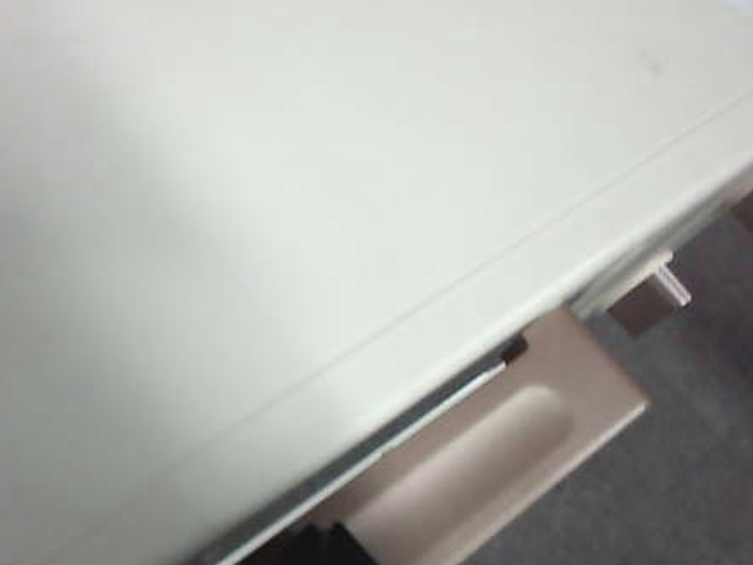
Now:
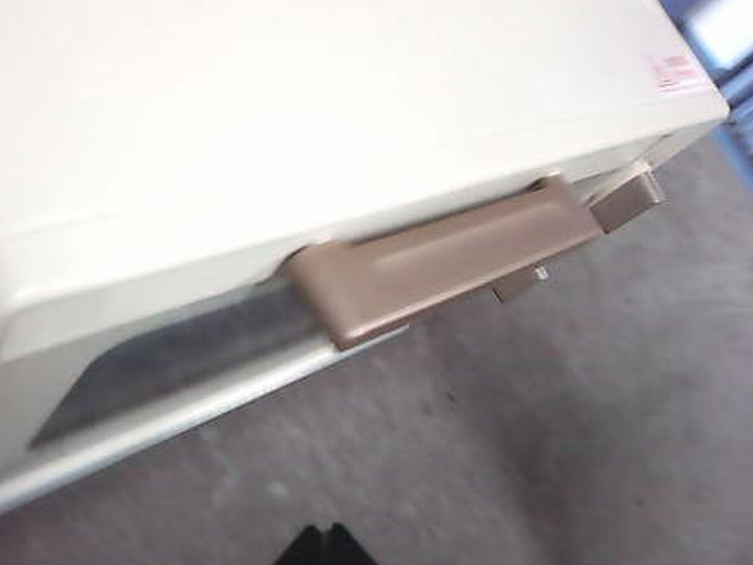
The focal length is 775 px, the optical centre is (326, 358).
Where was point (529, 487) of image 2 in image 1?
[731, 560]
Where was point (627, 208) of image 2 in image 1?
out of view
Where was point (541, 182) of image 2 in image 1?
[523, 333]
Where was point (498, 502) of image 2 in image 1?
out of view
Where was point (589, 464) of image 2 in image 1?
out of view
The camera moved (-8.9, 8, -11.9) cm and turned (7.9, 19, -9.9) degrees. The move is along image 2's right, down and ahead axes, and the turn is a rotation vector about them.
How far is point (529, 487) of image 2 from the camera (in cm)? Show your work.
Same point in image 1: (731, 560)
Lens distortion: small
Without the rotation = (731, 560) rotated by (-7.9, -19, 9.9) degrees = (410, 695)
Disparity in y = 695 - 487 = 208 px
Pixels from centre = 695 - 358 = 337 px
Depth = (focal length · move down - pixels from centre · move ahead) / disparity = (775 · 8 - 337 · (-11.9)) / 208 = (6200 - (-4010.3)) / 208 = 10210.3 / 208 = 49.1 cm
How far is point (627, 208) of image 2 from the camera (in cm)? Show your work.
Same point in image 1: out of view, so can't triangulate
Depth by eye ≈ 38.2 cm
